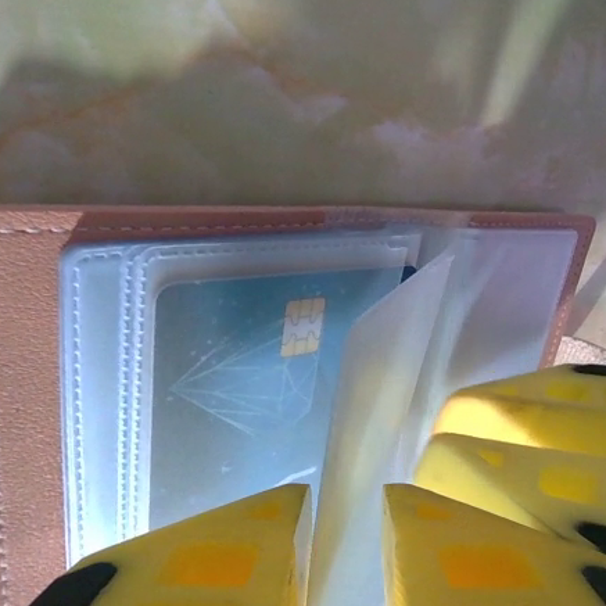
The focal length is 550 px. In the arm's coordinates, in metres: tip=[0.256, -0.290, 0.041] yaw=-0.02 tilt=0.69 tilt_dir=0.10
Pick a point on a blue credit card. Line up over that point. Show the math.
Blue credit card: at (248, 348)
Going straight down, the gripper lands at: (278, 416)
Gap right in the image ~ -0.006 m
Gap up in the image ~ 0.018 m
Image right, in the arm's axes = (cos(yaw), sin(yaw)) = (cos(-0.02), sin(-0.02)) = (1.000, -0.020)
Image up, in the arm's axes = (-sin(yaw), cos(yaw)) = (0.020, 1.000)
Move = gap right * image right + gap up * image up = -0.006 * (1.000, -0.020) + 0.018 * (0.020, 1.000) = (-0.006, 0.018) m
Target = tip + move = (0.256, -0.290) + (-0.006, 0.018) = (0.250, -0.272) m
Length of the move = sqrt((-0.006)**2 + 0.018**2) = 0.019 m
Lined up before moving (within 0.02 m)? 0.019 < 0.02, so yes
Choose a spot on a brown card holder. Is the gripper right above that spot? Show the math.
Brown card holder: at (2, 251)
Going straight down, the gripper lands at: (278, 416)
Gap right in the image ~ -0.040 m
Gap up in the image ~ 0.042 m
Image right, in the arm's axes = (cos(yaw), sin(yaw)) = (cos(-0.02), sin(-0.02)) = (1.000, -0.020)
Image up, in the arm's axes = (-sin(yaw), cos(yaw)) = (0.020, 1.000)
Move = gap right * image right + gap up * image up = -0.040 * (1.000, -0.020) + 0.042 * (0.020, 1.000) = (-0.039, 0.043) m
Target = tip + move = (0.256, -0.290) + (-0.039, 0.043) = (0.217, -0.247) m
Length of the move = sqrt((-0.039)**2 + 0.043**2) = 0.058 m
Lined up (within 0.02 m)? 0.058 >= 0.02, so no
